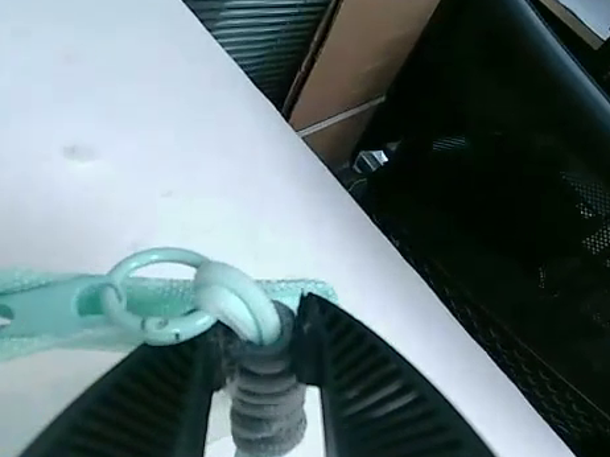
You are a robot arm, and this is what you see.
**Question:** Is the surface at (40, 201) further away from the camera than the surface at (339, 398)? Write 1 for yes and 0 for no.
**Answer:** 1

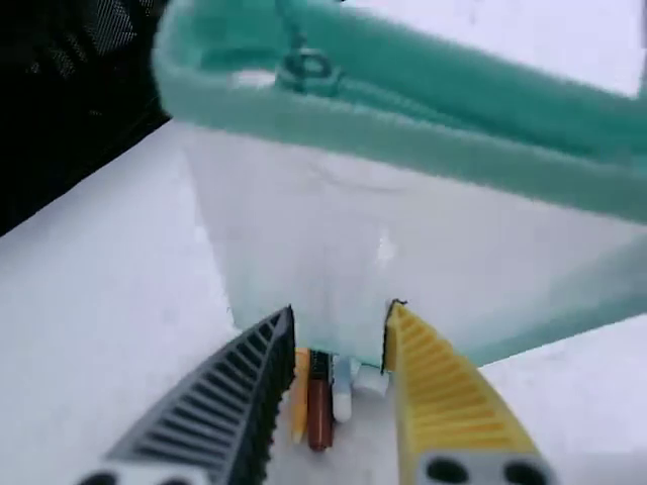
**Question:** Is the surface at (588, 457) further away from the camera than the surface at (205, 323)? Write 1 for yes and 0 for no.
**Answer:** 0

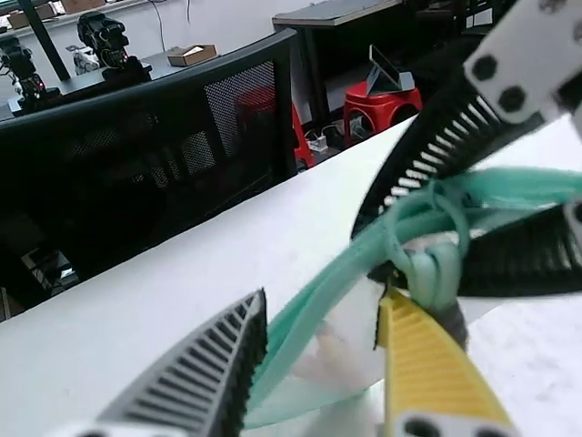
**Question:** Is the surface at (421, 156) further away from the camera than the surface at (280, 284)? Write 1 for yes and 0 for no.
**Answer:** 0

